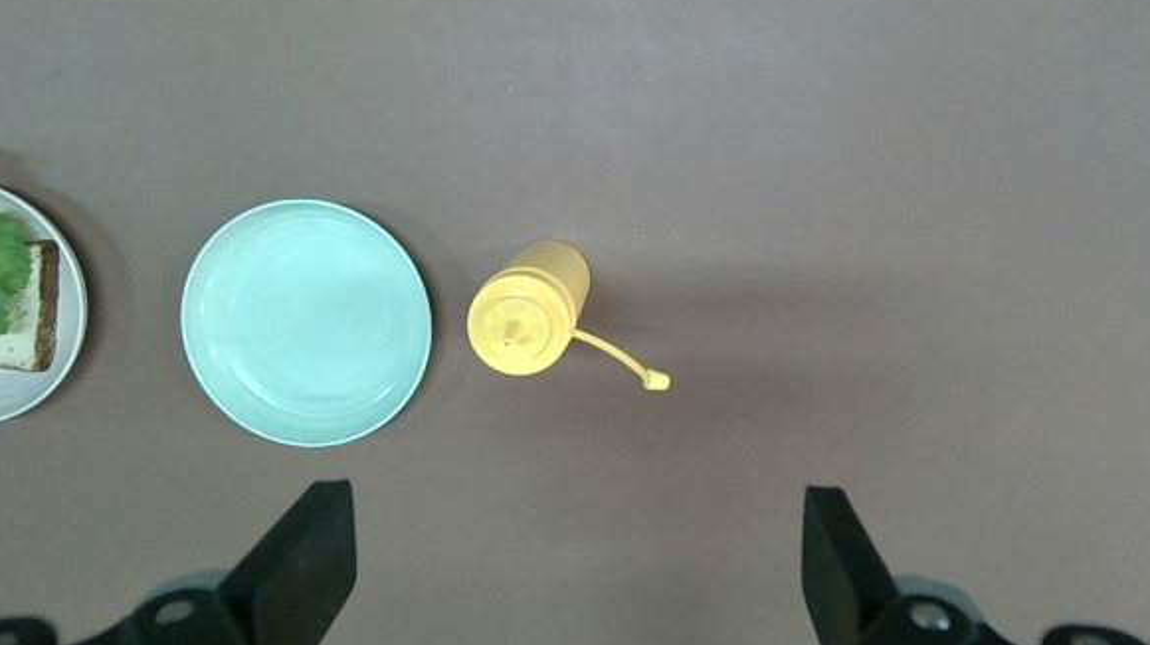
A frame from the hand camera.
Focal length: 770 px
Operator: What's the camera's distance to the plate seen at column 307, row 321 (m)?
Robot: It's 0.616 meters away.
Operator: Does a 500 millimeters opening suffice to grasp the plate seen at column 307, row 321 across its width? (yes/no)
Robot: yes
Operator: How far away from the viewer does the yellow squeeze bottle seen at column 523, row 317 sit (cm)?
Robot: Approximately 44.7 centimeters.
